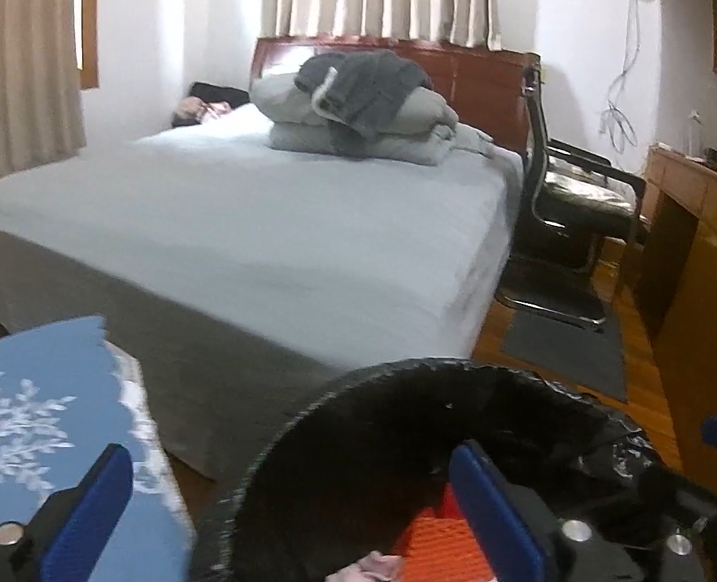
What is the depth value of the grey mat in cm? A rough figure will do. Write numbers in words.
one hundred thirty-three centimetres
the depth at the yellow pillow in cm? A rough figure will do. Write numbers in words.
not in the image
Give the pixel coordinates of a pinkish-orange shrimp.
not visible
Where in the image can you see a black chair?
(576, 199)
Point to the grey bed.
(258, 220)
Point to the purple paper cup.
no purple paper cup in view
